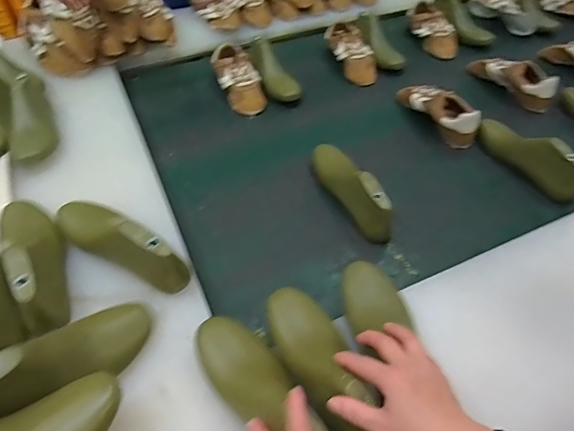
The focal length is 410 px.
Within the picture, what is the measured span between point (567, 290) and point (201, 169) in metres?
0.636

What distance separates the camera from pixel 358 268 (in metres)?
0.523

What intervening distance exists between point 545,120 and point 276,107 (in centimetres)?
62.0

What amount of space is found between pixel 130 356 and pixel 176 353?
55mm

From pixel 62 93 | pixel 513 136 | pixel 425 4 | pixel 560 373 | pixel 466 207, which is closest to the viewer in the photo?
pixel 560 373

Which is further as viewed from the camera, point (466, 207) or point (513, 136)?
point (513, 136)

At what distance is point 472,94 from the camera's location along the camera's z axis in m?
1.057

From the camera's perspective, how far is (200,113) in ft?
3.159

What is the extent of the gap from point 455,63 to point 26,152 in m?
1.016

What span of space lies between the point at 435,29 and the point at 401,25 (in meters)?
0.095

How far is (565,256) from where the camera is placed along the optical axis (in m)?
0.615

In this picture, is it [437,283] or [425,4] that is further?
[425,4]

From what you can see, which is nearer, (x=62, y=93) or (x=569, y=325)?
(x=569, y=325)

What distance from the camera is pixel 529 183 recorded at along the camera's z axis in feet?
2.510

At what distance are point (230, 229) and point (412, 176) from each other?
349 millimetres

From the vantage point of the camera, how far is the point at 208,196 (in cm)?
73.5

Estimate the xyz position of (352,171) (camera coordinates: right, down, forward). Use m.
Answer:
(0.113, -0.076, 0.702)

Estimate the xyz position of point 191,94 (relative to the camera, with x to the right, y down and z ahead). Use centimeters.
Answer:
(-23.6, -30.1, 100.7)

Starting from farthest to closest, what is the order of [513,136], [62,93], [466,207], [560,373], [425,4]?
[425,4] → [62,93] → [513,136] → [466,207] → [560,373]

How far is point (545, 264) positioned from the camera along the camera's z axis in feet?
1.960

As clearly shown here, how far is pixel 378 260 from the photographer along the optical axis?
2.138 ft

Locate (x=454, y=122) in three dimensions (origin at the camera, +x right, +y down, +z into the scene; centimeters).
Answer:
(33.1, -18.3, 80.1)

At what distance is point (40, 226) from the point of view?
601 mm
